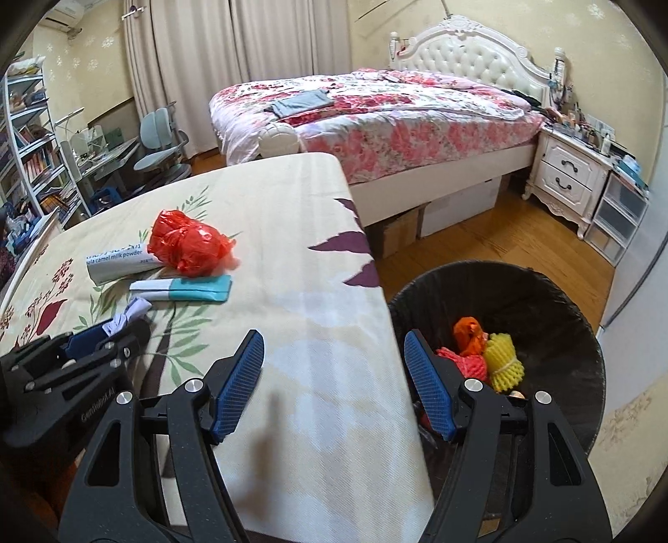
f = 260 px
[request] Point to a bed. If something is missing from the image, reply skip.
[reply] (375, 108)
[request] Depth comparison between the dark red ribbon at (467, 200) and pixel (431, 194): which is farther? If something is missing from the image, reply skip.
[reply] skip
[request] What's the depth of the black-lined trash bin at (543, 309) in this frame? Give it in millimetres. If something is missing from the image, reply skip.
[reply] Approximately 237 millimetres
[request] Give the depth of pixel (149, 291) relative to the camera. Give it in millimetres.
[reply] Approximately 161 millimetres
